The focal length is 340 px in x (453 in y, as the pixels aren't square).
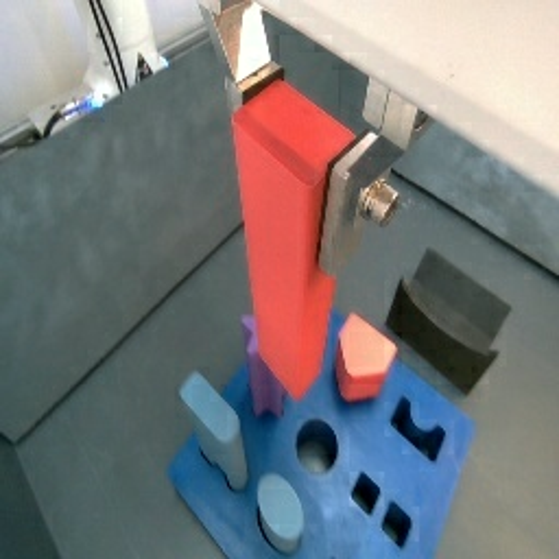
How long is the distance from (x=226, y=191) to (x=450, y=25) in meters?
0.499

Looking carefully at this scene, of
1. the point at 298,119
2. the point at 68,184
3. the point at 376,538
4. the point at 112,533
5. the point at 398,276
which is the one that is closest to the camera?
the point at 298,119

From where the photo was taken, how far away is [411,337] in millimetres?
447

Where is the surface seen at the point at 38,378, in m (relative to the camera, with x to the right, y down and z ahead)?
(-0.282, 0.087, 0.407)

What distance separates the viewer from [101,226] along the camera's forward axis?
0.445m

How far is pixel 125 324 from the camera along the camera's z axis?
46.4 centimetres

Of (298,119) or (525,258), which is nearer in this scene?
(298,119)

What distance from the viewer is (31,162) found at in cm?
40.2

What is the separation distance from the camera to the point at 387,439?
35.0 centimetres

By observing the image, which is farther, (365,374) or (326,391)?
(326,391)

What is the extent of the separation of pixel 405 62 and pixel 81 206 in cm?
45.3

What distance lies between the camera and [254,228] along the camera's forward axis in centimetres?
16.4

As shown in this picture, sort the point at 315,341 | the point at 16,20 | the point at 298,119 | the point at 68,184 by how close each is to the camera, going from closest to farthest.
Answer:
the point at 298,119 → the point at 315,341 → the point at 68,184 → the point at 16,20

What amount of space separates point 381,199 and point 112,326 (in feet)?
1.400

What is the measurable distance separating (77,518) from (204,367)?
18.0cm

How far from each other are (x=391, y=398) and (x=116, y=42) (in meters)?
0.590

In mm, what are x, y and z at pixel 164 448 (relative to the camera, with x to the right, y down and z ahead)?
(-126, 146, 396)

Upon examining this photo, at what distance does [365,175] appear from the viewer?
0.382 feet

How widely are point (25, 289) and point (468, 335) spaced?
560mm

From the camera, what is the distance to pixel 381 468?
1.103 feet

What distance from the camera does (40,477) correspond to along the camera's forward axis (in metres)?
0.381

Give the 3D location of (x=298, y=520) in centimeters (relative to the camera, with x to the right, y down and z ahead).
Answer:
(2.0, 14.2, 27.0)

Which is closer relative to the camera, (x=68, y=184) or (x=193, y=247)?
(x=68, y=184)
